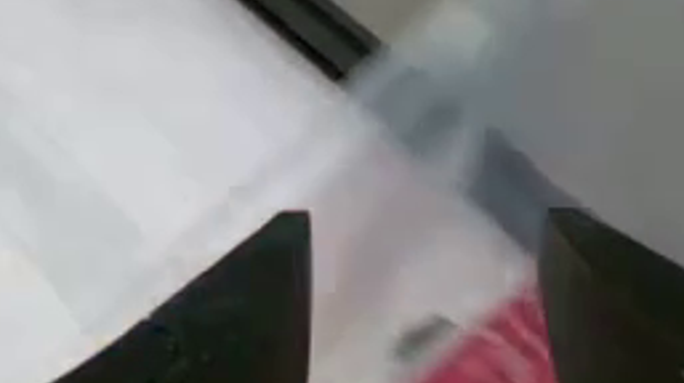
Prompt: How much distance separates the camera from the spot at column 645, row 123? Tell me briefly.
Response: Roughly 247 millimeters from the viewpoint.

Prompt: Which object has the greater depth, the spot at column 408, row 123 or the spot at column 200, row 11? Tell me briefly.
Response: Farther: the spot at column 200, row 11

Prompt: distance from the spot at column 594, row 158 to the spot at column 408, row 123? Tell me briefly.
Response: It's about 108 millimeters.

